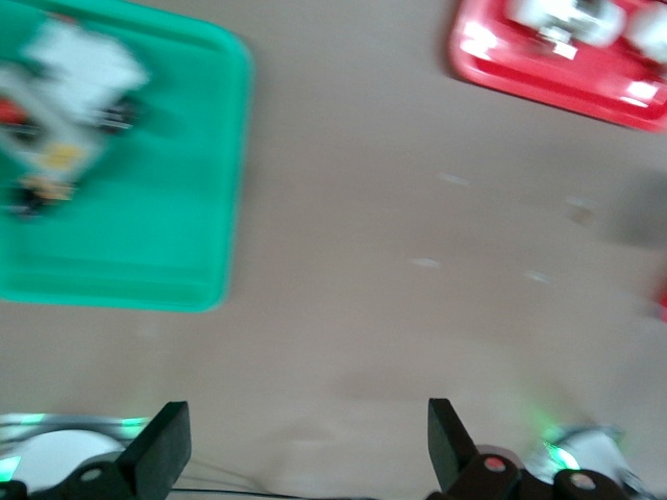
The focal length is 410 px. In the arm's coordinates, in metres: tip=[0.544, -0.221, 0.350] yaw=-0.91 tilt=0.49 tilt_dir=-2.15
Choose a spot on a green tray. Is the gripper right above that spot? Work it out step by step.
Green tray: at (142, 240)
Where the gripper would land: (272, 149)
Offset right in the picture ≈ -0.166 m
Offset up in the picture ≈ -0.098 m
Picture right, in the arm's axes = (cos(yaw), sin(yaw)) = (cos(-0.91), sin(-0.91)) = (0.614, -0.790)
Picture up, in the arm's axes = (-sin(yaw), cos(yaw)) = (0.790, 0.614)
Move = offset right × picture right + offset up × picture up = -0.166 × (0.614, -0.790) + (-0.098) × (0.790, 0.614) = (-0.179, 0.071) m
Target = tip + move = (0.544, -0.221) + (-0.179, 0.071) = (0.365, -0.150) m
Length of the move = √((-0.179)² + 0.071²) = 0.193 m
Lined up (within 0.02 m)? 0.193 ≥ 0.02, so no
